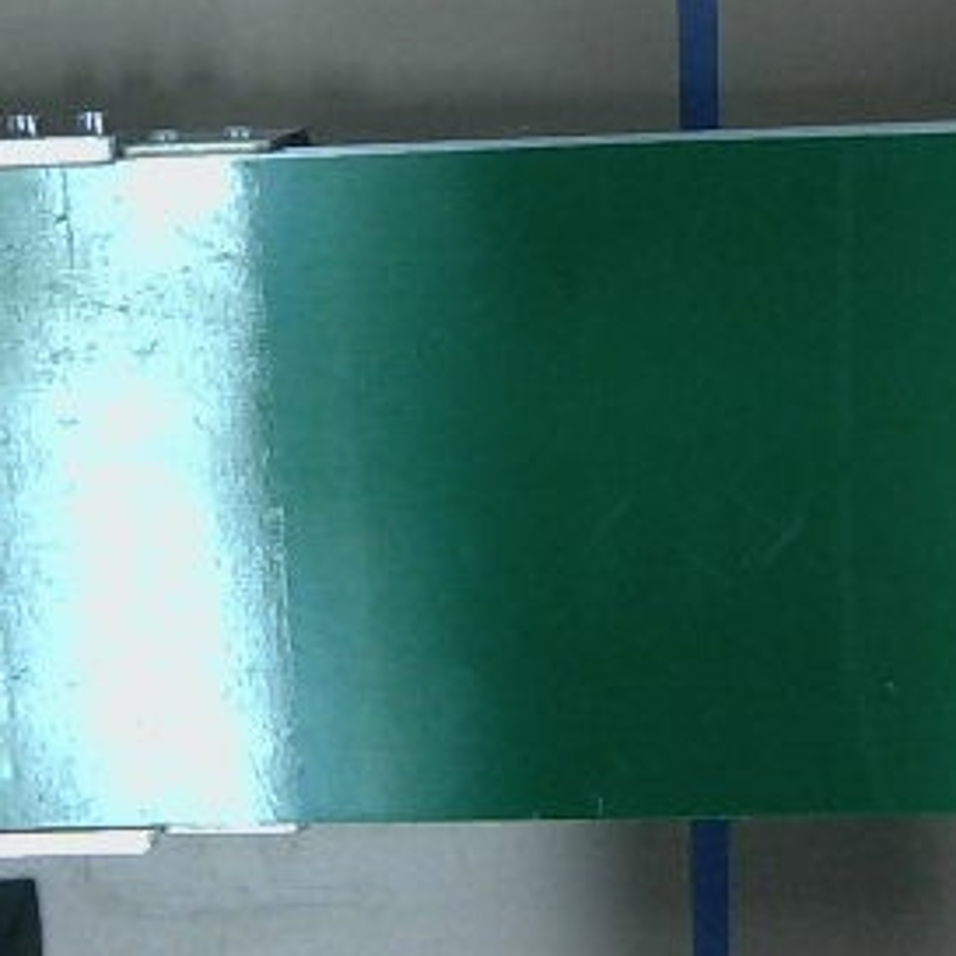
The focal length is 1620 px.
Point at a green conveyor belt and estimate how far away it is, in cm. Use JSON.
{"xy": [936, 470], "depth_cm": 35.1}
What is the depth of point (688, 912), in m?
0.438
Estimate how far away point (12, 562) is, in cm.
36.1
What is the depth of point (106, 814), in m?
0.363
